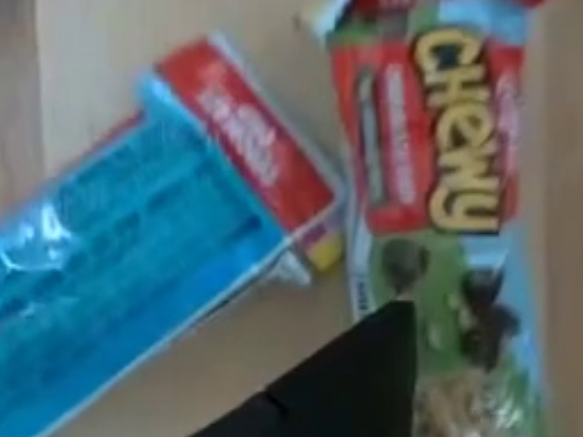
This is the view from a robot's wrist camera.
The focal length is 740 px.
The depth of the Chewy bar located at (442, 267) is 11 cm.
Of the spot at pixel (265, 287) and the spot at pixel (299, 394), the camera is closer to the spot at pixel (299, 394).
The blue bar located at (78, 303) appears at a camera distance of 12 cm.
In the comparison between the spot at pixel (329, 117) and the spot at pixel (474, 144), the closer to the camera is the spot at pixel (474, 144).
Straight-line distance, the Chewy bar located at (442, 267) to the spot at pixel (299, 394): 4 cm.
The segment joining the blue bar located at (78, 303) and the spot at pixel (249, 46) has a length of 5 cm.
